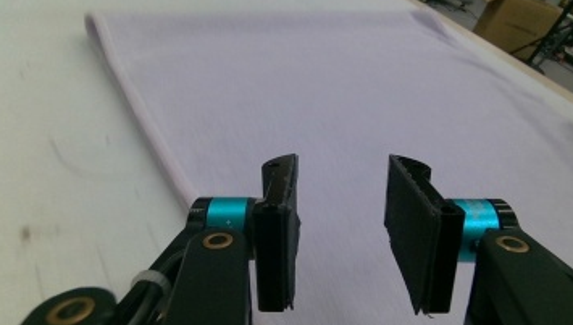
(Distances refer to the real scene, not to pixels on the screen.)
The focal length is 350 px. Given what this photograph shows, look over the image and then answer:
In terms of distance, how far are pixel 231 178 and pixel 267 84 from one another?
98 mm

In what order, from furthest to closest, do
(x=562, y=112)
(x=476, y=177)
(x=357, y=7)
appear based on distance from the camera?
(x=357, y=7), (x=562, y=112), (x=476, y=177)

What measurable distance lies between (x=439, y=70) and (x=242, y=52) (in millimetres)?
202

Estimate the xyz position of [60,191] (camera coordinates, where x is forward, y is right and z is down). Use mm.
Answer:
(156, -97, 13)

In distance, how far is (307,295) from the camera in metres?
0.145

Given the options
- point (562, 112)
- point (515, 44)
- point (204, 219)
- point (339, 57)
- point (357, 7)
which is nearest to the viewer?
point (204, 219)

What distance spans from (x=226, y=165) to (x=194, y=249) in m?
0.123

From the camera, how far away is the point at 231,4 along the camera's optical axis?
0.345 metres

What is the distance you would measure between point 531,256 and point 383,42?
34.2cm

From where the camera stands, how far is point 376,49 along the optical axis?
348 mm

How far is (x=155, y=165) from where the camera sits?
17.8 cm

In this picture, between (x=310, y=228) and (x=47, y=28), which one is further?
(x=47, y=28)

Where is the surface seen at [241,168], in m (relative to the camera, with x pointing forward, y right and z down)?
(0.190, -0.024, 0.004)

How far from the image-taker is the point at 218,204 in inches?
3.25

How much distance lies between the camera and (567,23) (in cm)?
222.3

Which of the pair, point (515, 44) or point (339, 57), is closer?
point (339, 57)

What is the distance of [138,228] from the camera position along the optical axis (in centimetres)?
15.1

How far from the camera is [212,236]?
71mm

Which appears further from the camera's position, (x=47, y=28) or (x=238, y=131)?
(x=47, y=28)

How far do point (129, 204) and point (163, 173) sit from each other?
0.91 inches

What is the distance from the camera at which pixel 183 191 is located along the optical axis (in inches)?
6.66

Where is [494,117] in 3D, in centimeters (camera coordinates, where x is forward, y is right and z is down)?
(30.2, 18.7, -4.1)

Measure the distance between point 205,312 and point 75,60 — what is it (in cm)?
22.8
